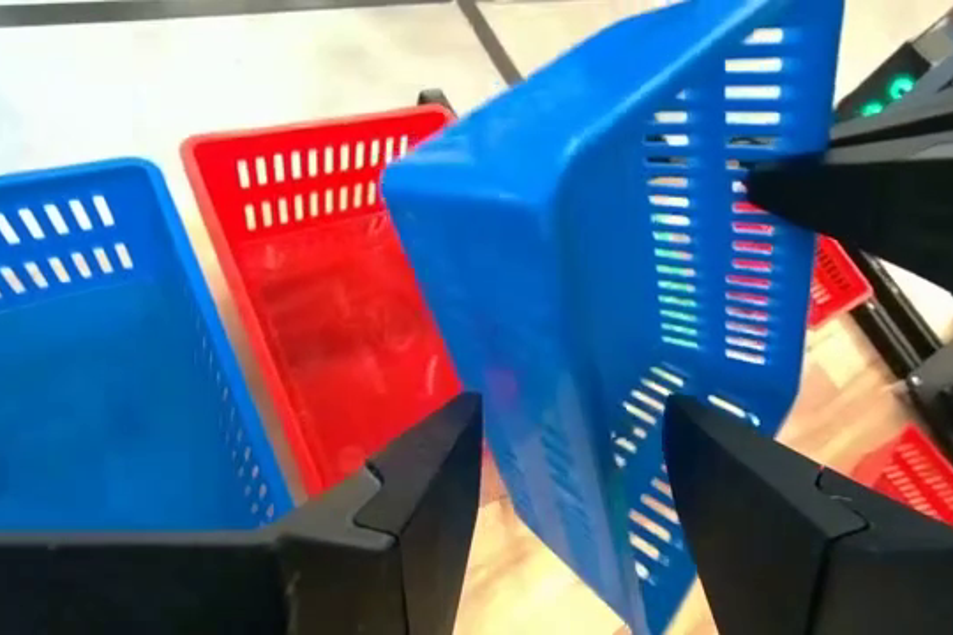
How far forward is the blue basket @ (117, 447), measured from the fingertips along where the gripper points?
78 millimetres
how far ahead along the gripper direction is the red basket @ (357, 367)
131 millimetres
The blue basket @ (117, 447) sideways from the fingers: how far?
left by 159 millimetres
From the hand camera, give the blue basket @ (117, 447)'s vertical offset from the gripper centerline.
down by 56 millimetres
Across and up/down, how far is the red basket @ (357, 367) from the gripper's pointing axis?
left by 87 millimetres / down by 48 millimetres
